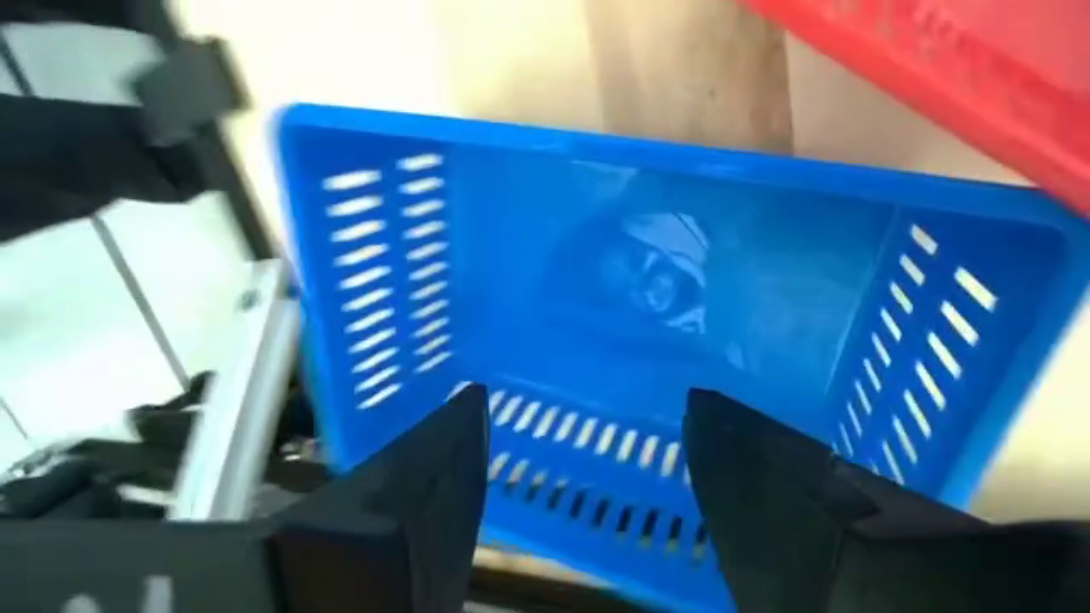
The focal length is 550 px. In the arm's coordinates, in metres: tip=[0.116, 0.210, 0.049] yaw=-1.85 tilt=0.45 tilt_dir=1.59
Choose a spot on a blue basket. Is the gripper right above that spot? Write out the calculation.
Blue basket: at (591, 271)
Going straight down, the gripper lands at: (674, 279)
Error right in the picture ≈ -0.025 m
Error up in the picture ≈ -0.002 m
Picture right, in the arm's axes = (cos(yaw), sin(yaw)) = (cos(-1.85), sin(-1.85)) = (-0.276, -0.961)
Picture up, in the arm's axes = (-sin(yaw), cos(yaw)) = (0.961, -0.276)
Move = error right × picture right + error up × picture up = -0.025 × (-0.276, -0.961) + (-0.002) × (0.961, -0.276) = (0.005, 0.025) m
New position = tip + move = (0.116, 0.210) + (0.005, 0.025) = (0.121, 0.235) m
Length of the move = √(0.005² + 0.025²) = 0.025 m
Lined up (within 0.02 m)? 0.025 ≥ 0.02, so no
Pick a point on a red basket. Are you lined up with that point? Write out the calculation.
Red basket: at (981, 68)
Going straight down, the gripper lands at: (674, 279)
Error right in the picture ≈ 0.049 m
Error up in the picture ≈ 0.062 m
Picture right, in the arm's axes = (cos(yaw), sin(yaw)) = (cos(-1.85), sin(-1.85)) = (-0.276, -0.961)
Picture up, in the arm's axes = (-sin(yaw), cos(yaw)) = (0.961, -0.276)
Move = error right × picture right + error up × picture up = 0.049 × (-0.276, -0.961) + 0.062 × (0.961, -0.276) = (0.046, -0.064) m
New position = tip + move = (0.116, 0.210) + (0.046, -0.064) = (0.162, 0.146) m
Length of the move = √(0.046² + (-0.064)²) = 0.079 m
Lined up (within 0.02 m)? 0.079 ≥ 0.02, so no
